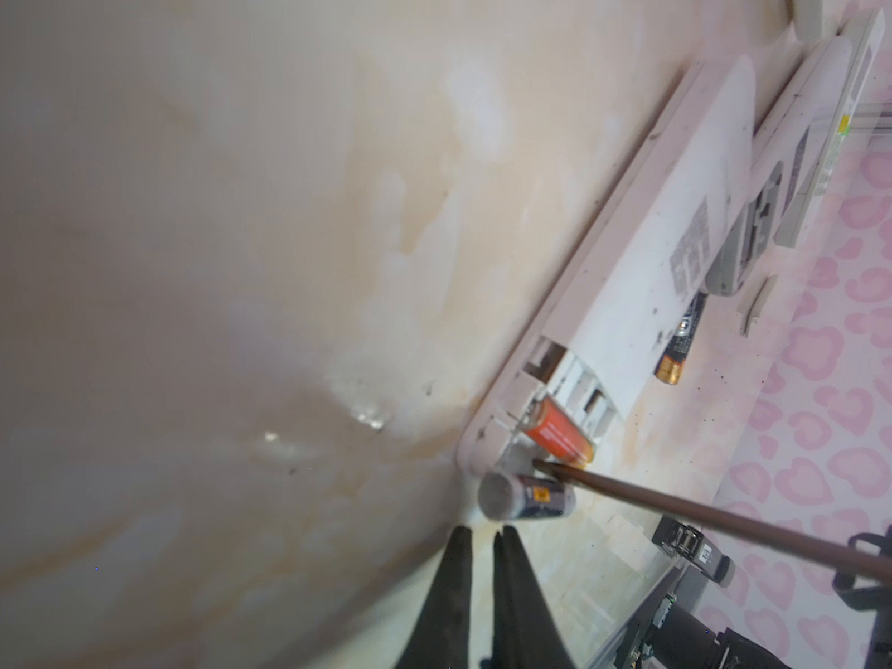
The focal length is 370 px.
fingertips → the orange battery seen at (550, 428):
1.4 inches
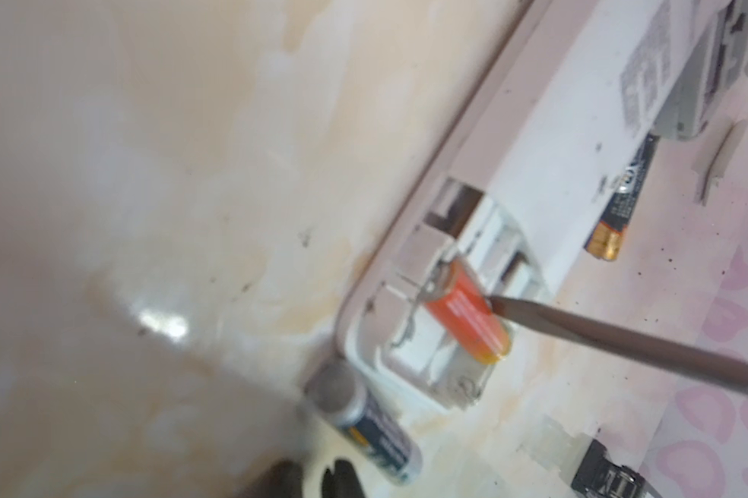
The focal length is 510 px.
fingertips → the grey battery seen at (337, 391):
0.8 inches
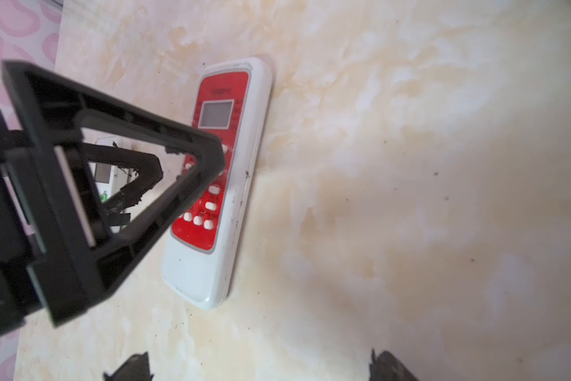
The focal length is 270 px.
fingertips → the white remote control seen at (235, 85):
5.2 inches
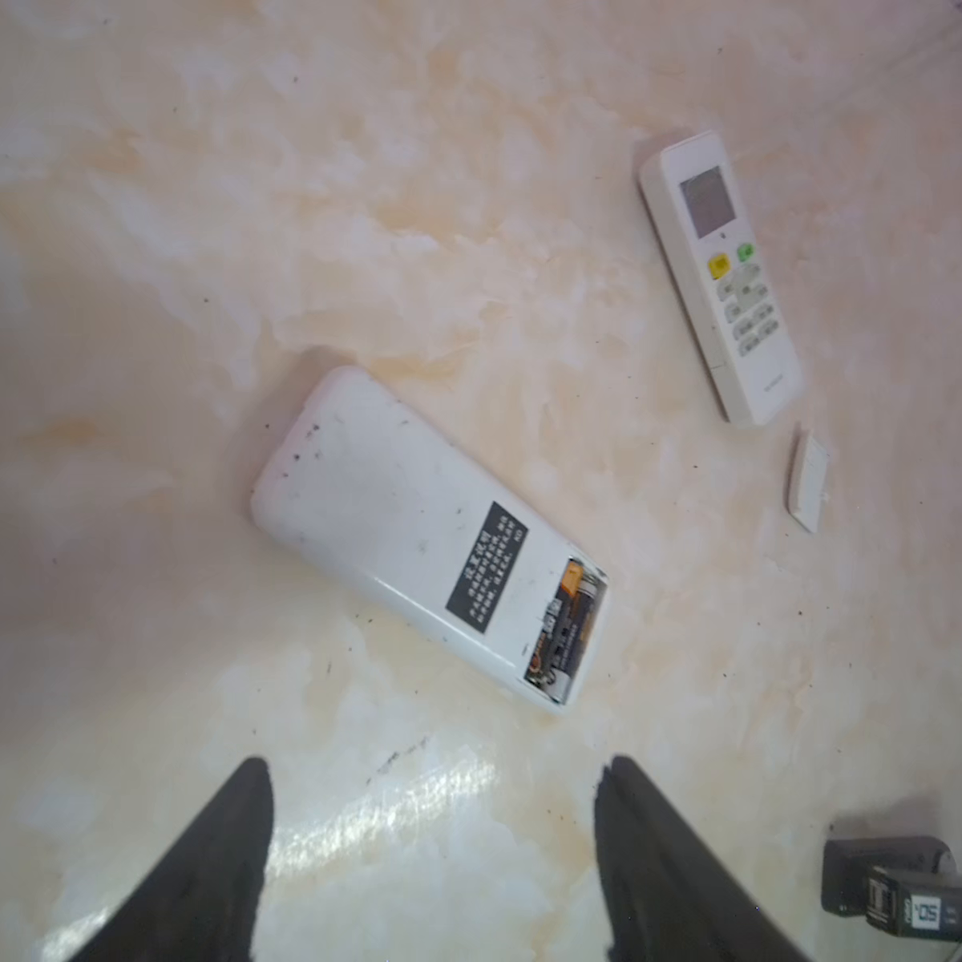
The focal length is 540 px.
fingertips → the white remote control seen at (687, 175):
10.6 inches
